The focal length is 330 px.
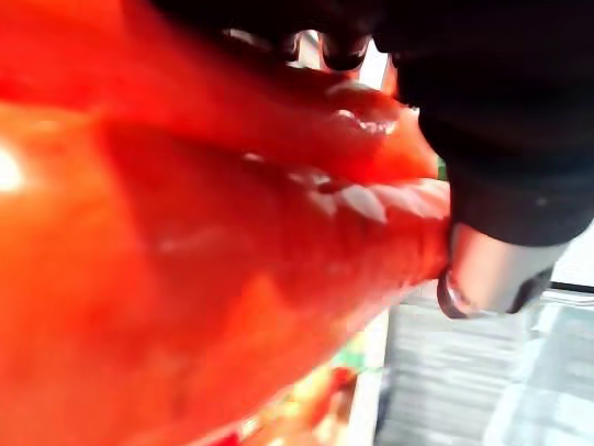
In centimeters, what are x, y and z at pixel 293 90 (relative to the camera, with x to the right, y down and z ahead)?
(-0.1, -3.1, 7.6)

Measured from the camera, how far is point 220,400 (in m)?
0.06

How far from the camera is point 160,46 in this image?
0.06 meters

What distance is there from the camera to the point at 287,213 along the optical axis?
6.4cm

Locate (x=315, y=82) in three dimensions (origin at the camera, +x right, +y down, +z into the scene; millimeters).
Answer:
(5, -35, 83)

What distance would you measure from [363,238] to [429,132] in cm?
2.8

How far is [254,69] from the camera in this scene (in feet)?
0.23

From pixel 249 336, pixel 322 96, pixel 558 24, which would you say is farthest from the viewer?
pixel 322 96

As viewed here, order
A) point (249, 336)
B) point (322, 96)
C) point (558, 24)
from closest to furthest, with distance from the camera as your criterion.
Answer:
point (558, 24) < point (249, 336) < point (322, 96)

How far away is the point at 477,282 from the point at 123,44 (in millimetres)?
98

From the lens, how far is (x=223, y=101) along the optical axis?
0.06 meters

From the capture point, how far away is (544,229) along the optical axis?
68mm

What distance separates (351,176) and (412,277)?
0.105ft

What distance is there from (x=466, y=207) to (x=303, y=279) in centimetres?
4.3

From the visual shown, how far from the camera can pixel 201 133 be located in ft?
0.21

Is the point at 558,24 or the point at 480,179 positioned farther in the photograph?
the point at 480,179

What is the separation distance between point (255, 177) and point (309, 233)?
15 millimetres

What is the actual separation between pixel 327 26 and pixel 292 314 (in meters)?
0.06

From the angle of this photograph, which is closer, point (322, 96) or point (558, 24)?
point (558, 24)

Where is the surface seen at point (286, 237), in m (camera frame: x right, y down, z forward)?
(-0.002, 0.003, 0.063)

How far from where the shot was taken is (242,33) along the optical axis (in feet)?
0.25

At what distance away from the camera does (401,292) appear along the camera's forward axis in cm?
8.8
